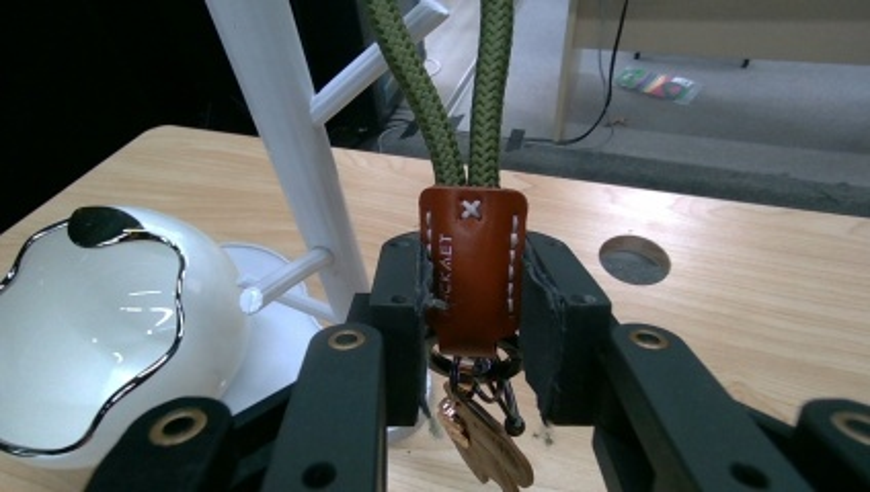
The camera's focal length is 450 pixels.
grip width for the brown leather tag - 1.7 cm
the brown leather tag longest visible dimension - 3.3 cm
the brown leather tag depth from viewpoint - 8.3 cm
